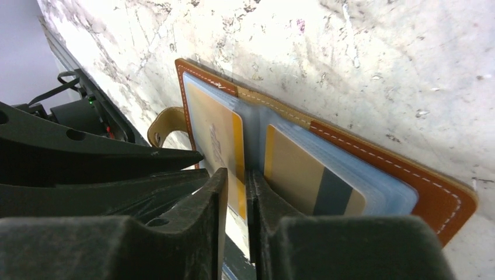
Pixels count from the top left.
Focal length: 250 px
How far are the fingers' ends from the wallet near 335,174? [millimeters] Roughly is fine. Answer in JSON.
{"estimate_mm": 68}
